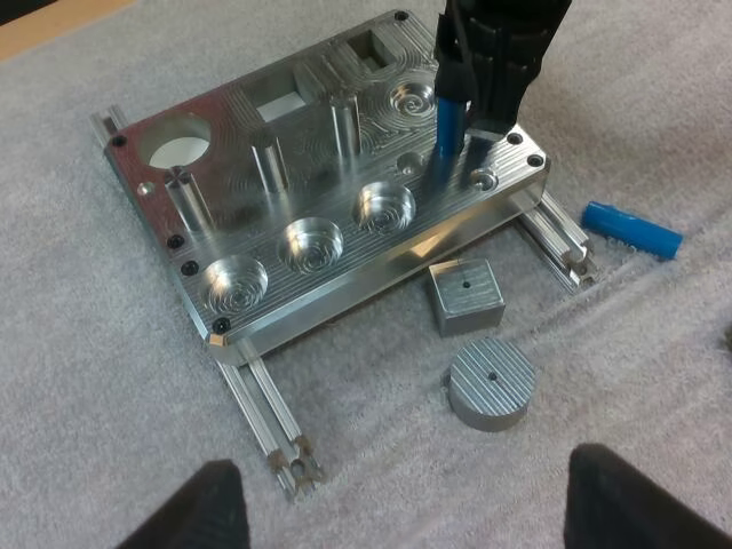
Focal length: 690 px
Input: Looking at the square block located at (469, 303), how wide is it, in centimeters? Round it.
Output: 4 cm
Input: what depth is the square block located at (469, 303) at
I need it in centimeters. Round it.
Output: 43 cm
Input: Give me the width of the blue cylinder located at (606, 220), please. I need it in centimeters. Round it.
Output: 2 cm
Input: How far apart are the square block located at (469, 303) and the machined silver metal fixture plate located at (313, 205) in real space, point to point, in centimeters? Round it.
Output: 12 cm
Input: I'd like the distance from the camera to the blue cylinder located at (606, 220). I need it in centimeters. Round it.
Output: 48 cm
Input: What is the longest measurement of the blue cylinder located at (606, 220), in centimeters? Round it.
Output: 6 cm
